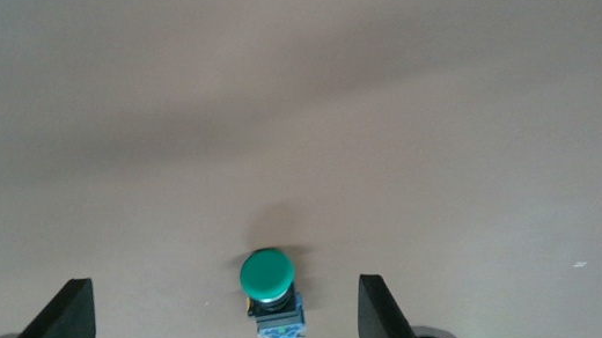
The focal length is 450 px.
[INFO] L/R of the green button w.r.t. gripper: right
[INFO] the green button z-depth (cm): 31.3
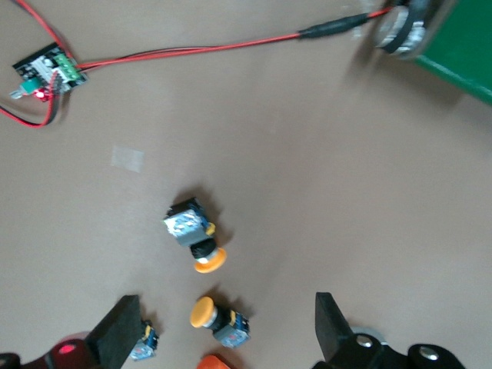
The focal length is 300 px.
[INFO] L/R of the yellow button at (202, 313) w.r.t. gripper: left
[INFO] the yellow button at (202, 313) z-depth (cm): 36.8
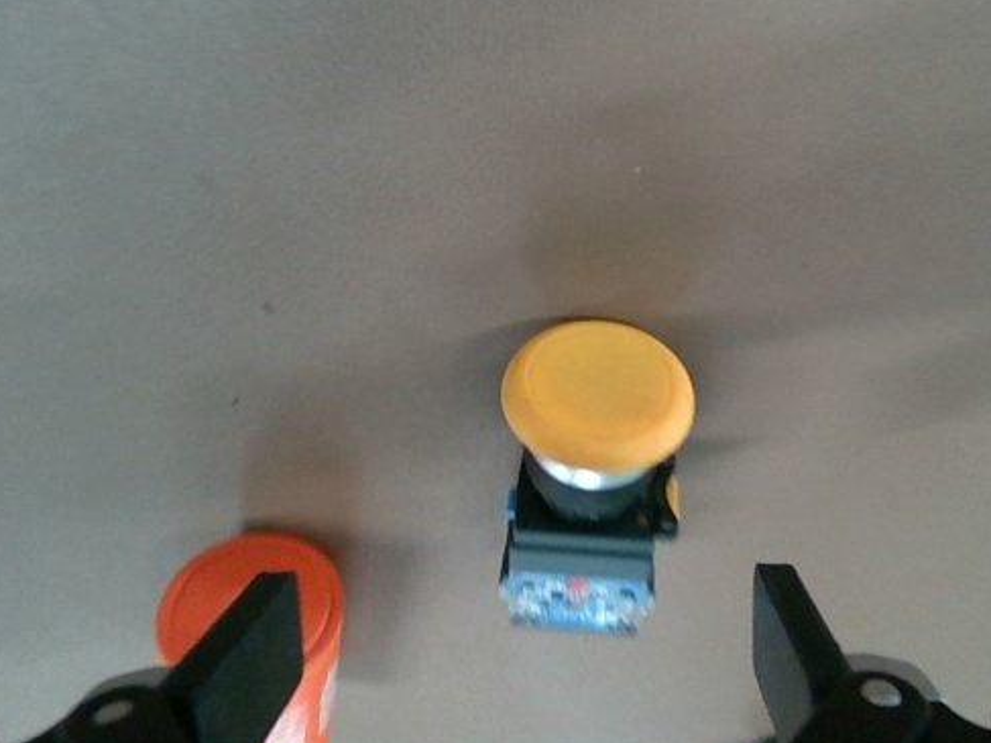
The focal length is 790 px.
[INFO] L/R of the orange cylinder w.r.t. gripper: left
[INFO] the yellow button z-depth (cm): 15.5
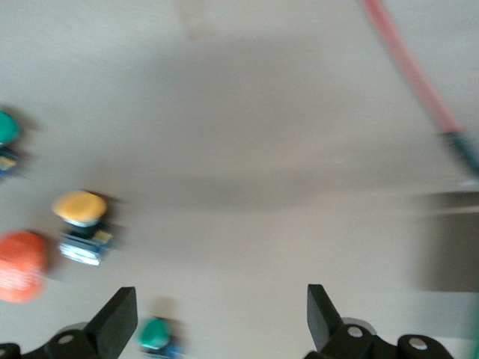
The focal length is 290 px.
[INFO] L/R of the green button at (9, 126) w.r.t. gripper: left
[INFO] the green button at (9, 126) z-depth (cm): 26.4
